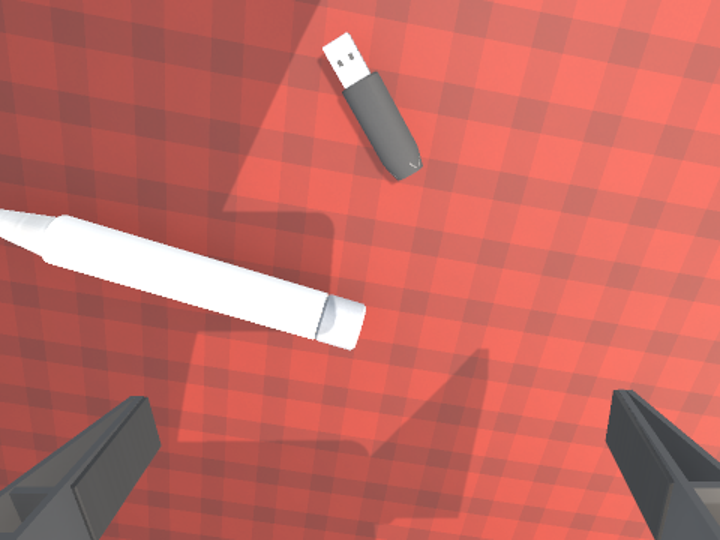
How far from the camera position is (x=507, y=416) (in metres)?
0.187

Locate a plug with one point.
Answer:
(374, 108)

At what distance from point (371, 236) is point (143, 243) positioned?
0.072m

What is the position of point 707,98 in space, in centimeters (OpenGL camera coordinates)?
(10.2, 5.0, -13.7)

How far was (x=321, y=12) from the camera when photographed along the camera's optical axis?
0.460 ft

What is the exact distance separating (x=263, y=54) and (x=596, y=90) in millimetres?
97

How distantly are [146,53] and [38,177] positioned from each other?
5.6 centimetres

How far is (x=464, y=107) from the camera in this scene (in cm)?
14.6

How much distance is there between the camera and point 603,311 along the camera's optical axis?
166 millimetres

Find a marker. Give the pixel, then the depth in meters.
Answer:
(173, 273), 0.160 meters

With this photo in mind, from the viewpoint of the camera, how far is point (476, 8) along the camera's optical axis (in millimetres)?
135

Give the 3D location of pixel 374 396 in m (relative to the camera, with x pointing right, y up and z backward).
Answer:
(0.006, -0.048, -0.190)

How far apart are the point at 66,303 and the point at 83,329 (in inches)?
0.43

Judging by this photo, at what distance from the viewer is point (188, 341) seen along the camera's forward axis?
0.188 m

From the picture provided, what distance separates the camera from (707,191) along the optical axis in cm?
14.7

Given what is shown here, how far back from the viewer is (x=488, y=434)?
0.628 ft
